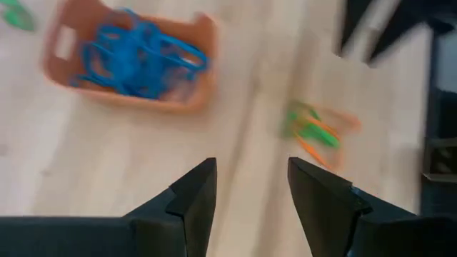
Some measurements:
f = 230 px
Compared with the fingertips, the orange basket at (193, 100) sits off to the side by 2 in left.
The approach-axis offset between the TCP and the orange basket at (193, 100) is 7 in.
